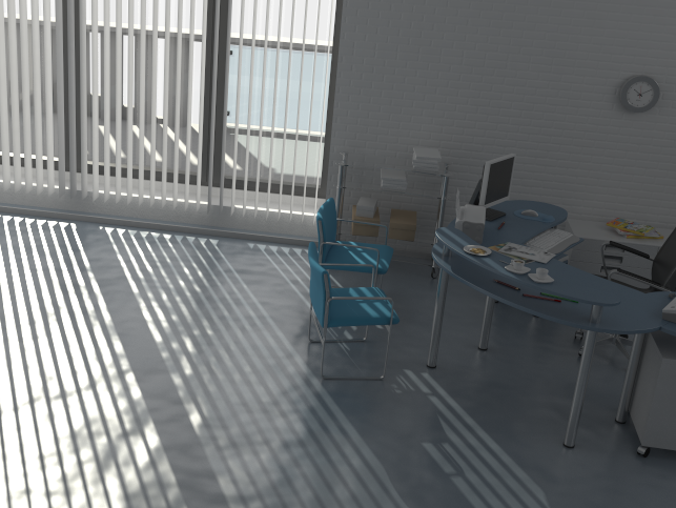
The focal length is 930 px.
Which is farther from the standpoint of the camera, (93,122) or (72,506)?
(93,122)

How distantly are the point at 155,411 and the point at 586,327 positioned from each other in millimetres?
2361

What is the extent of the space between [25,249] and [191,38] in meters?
2.13

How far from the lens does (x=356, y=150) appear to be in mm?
7496

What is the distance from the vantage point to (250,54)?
7.88 meters

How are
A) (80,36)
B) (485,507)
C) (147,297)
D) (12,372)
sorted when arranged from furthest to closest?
(80,36), (147,297), (12,372), (485,507)

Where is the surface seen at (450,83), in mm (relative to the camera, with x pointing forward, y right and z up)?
(7254, 863, 1313)

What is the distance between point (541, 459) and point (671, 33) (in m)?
3.59

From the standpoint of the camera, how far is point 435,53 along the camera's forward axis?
718 centimetres

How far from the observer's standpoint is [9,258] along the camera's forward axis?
22.9ft

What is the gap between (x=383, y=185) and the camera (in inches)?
283

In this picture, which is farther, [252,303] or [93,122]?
[93,122]

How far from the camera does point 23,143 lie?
8.32m

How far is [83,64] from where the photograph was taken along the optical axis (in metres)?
7.53

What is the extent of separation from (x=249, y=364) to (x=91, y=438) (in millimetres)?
1219

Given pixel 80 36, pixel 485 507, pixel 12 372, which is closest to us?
pixel 485 507

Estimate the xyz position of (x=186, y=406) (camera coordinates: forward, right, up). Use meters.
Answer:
(5.22, -0.86, -0.86)

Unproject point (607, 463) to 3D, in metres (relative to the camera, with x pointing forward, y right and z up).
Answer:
(5.11, 1.44, -1.12)

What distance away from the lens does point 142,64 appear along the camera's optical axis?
24.5 feet

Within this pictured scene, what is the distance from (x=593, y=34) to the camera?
23.1ft

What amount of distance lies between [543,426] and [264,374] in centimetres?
165

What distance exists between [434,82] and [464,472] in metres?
3.42

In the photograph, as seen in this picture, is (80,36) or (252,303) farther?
(80,36)
